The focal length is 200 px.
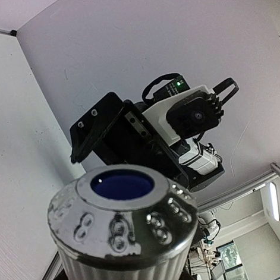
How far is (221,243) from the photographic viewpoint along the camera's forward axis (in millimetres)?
4978

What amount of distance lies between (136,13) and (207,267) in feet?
9.578

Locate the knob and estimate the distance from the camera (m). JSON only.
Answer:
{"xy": [119, 217], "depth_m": 0.048}

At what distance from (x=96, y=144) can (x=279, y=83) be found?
0.814m

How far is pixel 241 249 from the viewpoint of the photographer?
4.403 metres

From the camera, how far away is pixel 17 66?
1.963ft

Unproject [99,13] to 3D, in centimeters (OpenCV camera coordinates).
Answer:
(-14.8, -47.6, 65.1)

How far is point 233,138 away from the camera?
74.8cm

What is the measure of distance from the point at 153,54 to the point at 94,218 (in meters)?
0.718

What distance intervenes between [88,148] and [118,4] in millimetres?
702

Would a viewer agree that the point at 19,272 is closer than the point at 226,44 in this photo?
Yes

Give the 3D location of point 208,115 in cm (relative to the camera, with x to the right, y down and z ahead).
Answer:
(6.6, -2.3, 18.7)

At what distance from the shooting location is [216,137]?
29.54 inches

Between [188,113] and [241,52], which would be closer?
[188,113]

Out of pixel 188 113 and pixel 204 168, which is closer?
pixel 188 113

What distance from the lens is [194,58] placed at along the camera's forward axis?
675 millimetres

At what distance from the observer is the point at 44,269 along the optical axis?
379 millimetres

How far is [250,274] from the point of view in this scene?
3.554 metres
